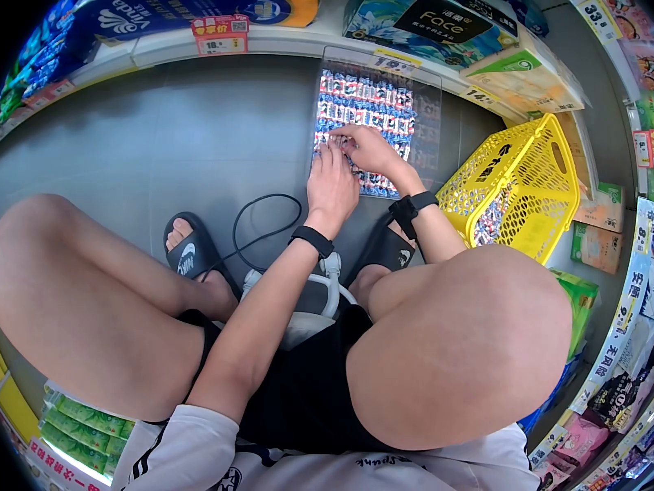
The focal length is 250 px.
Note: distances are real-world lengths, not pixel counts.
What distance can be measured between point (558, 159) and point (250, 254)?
2.877 ft

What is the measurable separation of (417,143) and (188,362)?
0.598m

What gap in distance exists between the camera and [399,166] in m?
0.368

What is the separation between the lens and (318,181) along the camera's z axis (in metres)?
0.415

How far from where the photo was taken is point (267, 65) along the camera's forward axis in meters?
0.482

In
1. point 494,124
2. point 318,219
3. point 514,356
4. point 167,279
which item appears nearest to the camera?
point 514,356

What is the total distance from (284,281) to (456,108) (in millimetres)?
670

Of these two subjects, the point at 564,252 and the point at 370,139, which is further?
the point at 564,252

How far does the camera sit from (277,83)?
500 mm

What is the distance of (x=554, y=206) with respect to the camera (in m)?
0.504

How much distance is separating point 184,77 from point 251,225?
1.403 ft

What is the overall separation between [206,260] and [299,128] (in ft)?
1.170

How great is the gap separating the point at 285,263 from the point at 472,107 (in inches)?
27.49

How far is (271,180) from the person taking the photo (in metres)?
0.535

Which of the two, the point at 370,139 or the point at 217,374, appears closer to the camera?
the point at 217,374

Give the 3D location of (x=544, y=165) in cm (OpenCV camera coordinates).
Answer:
(62.3, -24.5, 49.9)

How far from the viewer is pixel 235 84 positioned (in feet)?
1.572

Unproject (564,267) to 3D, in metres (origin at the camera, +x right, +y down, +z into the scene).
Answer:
(0.904, 0.075, 0.636)

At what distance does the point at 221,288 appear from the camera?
1.523ft

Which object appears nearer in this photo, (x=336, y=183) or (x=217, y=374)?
(x=217, y=374)

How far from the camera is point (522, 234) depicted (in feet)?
1.827

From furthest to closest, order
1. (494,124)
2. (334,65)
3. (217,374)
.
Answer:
(494,124) → (334,65) → (217,374)

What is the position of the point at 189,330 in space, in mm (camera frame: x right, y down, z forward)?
(-161, 96, 248)
